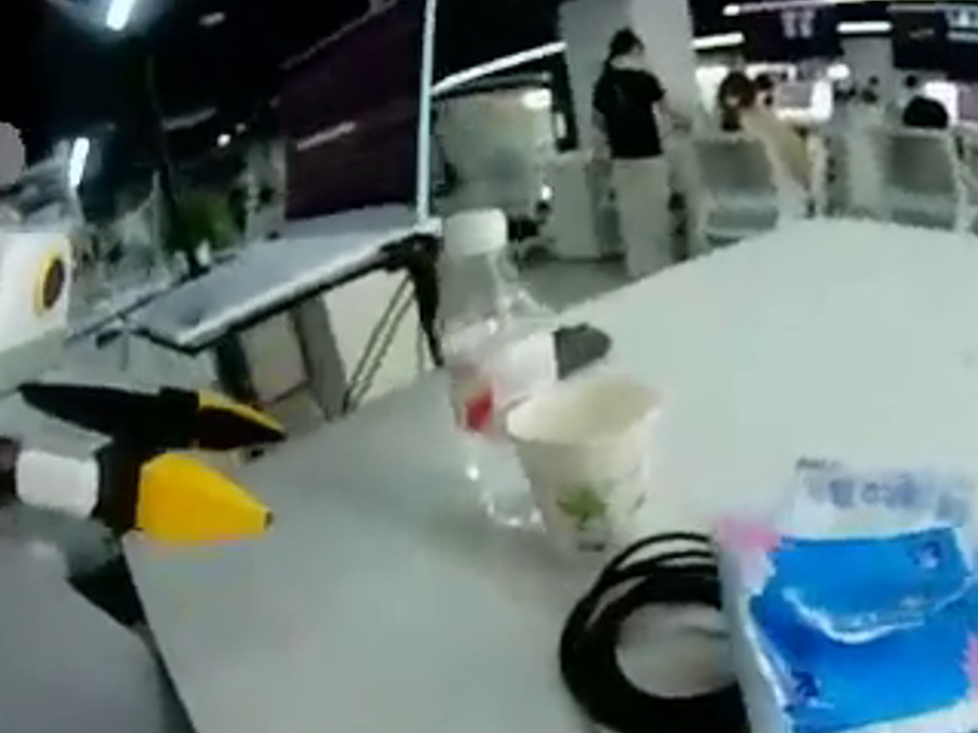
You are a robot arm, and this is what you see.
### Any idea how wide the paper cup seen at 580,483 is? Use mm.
59

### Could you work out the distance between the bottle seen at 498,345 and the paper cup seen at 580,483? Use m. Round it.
0.08

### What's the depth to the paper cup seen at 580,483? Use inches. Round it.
12

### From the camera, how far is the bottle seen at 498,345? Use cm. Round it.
32

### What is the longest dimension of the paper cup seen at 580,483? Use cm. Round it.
9

